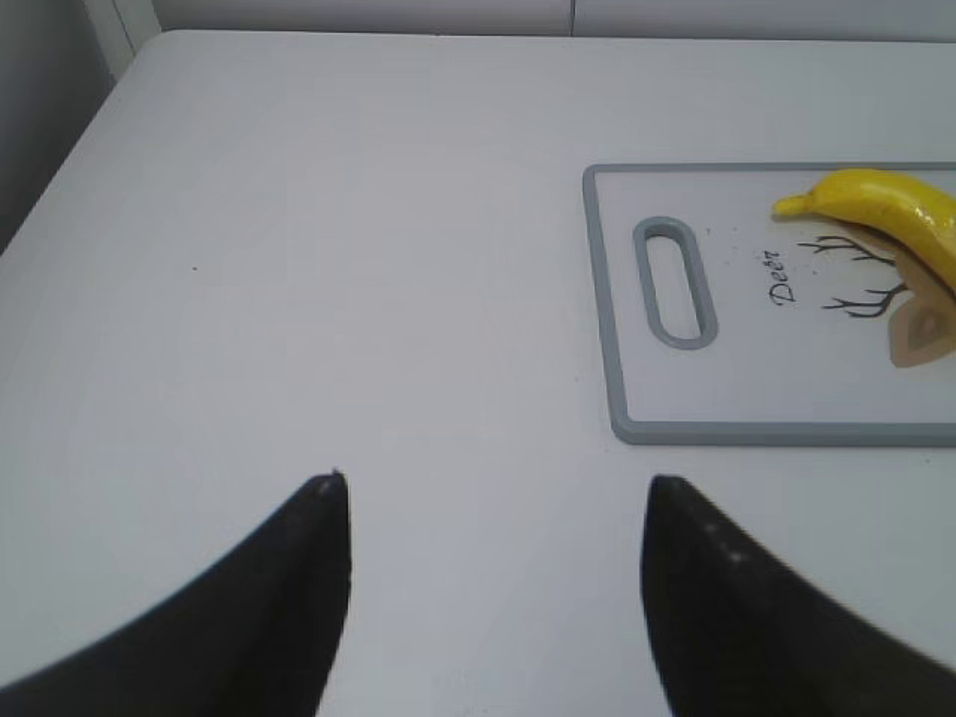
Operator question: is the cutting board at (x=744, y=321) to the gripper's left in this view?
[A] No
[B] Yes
A

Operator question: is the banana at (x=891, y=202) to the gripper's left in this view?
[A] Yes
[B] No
B

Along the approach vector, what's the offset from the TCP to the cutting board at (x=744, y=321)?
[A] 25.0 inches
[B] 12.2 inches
B

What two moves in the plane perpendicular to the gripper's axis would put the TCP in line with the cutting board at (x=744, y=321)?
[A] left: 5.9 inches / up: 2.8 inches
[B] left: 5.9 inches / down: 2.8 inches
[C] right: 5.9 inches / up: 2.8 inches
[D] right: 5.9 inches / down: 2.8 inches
D

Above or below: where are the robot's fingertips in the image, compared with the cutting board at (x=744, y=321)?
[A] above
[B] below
B

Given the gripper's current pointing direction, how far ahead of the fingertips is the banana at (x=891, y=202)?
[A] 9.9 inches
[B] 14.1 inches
B

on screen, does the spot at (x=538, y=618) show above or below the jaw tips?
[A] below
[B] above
A

